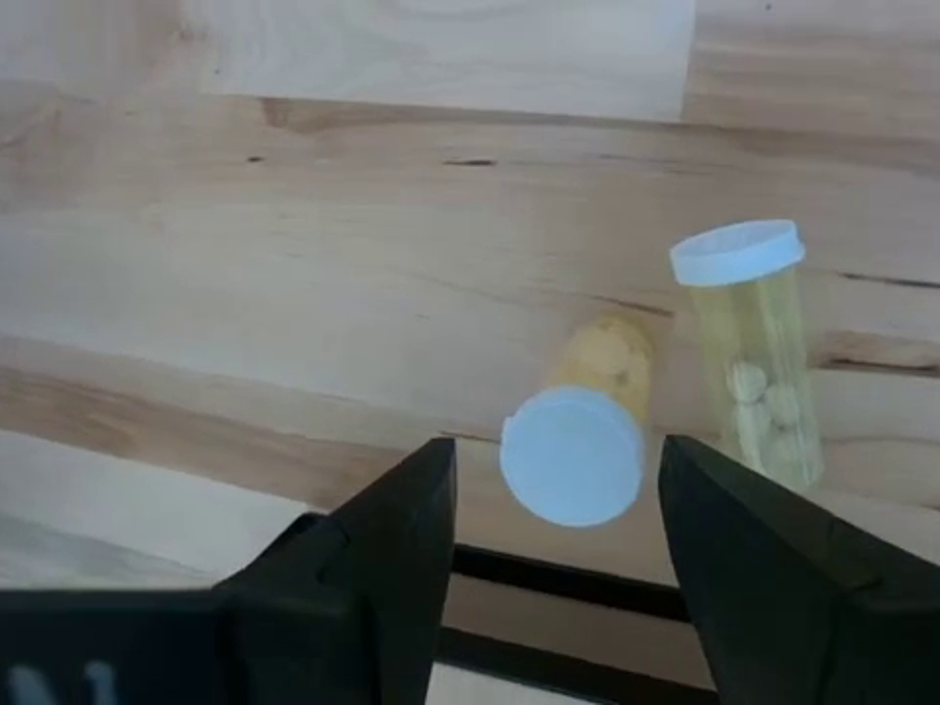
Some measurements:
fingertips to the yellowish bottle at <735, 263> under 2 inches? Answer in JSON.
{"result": false}
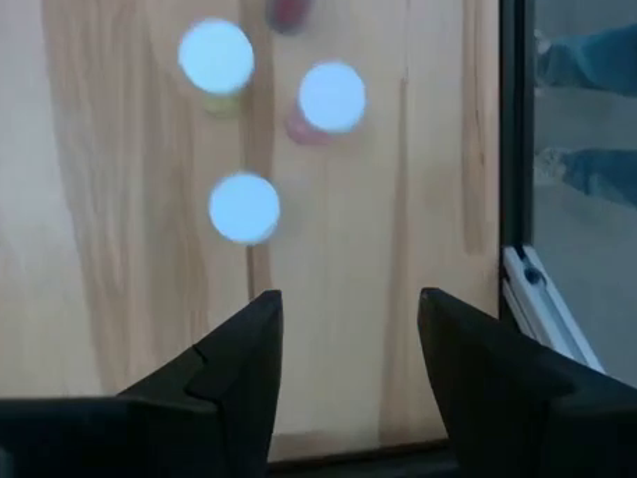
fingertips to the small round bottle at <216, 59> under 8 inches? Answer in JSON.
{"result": true}
